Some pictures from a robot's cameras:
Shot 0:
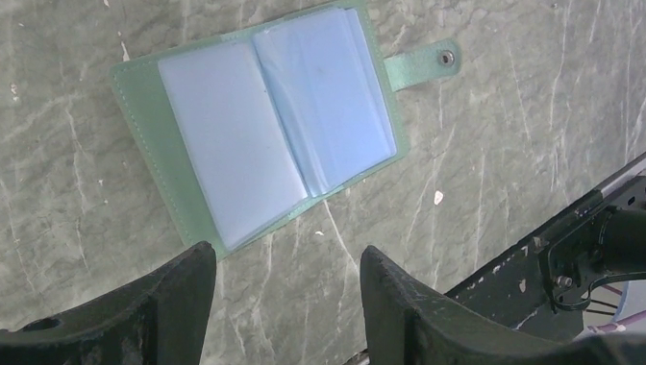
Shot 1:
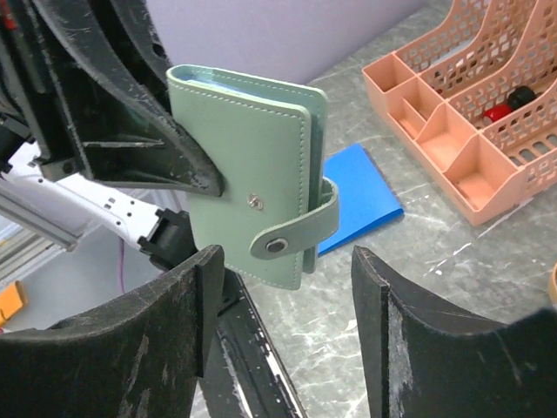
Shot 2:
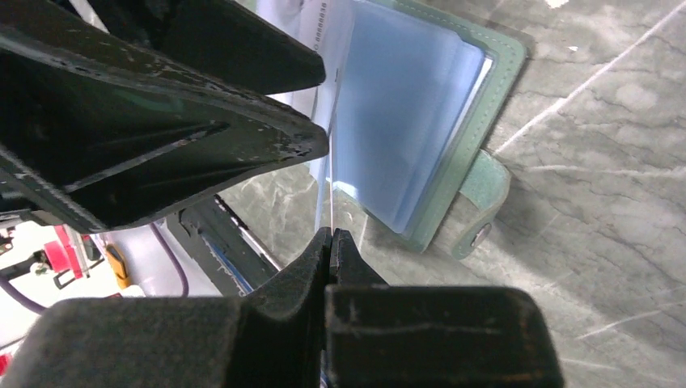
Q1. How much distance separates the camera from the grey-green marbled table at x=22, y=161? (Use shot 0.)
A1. 17.1 cm

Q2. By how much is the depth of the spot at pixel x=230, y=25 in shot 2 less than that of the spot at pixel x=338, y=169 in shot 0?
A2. 11.5 cm

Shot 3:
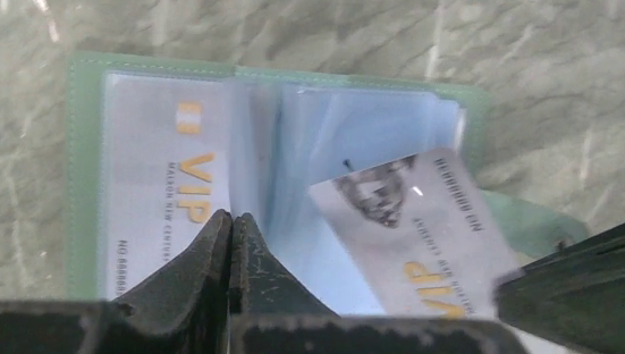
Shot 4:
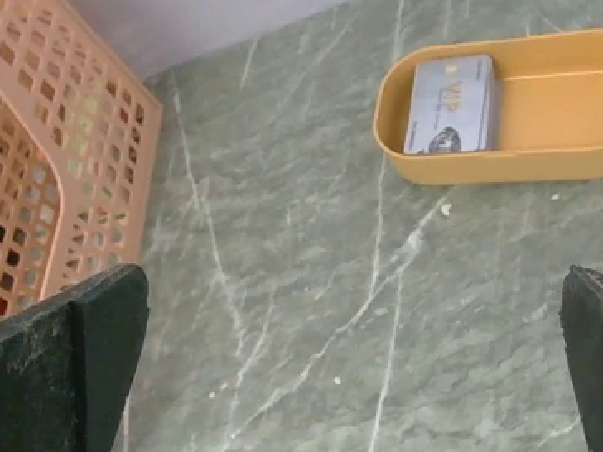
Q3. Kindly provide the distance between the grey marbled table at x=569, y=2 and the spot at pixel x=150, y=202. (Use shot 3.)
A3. 18.3 cm

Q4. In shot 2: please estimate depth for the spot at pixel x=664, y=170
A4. 10.6 cm

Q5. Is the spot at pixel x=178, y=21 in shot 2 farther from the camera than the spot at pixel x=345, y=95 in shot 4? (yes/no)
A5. no

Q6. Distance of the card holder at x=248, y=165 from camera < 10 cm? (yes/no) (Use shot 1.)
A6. no

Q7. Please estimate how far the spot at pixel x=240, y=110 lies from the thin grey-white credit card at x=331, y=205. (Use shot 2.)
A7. 11.1 cm

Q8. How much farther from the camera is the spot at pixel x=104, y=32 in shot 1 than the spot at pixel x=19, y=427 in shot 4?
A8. 9.1 cm

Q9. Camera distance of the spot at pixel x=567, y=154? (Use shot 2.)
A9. 12.2 cm

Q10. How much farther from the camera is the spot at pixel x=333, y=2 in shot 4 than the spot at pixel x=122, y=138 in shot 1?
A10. 46.3 cm

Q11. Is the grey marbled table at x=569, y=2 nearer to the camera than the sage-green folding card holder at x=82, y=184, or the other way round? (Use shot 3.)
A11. the sage-green folding card holder

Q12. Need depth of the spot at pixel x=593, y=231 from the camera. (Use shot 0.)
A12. 40.2 cm

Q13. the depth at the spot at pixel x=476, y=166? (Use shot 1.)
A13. 56.1 cm

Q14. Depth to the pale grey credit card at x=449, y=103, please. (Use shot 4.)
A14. 50.8 cm

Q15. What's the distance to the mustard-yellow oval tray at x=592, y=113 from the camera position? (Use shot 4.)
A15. 48.9 cm

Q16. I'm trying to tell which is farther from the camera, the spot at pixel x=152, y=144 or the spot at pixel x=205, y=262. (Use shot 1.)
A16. the spot at pixel x=152, y=144

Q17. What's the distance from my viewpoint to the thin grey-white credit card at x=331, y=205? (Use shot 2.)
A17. 20.8 cm

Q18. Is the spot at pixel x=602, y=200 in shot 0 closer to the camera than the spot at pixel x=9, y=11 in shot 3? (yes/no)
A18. no

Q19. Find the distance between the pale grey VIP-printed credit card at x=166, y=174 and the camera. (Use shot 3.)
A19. 18.1 cm

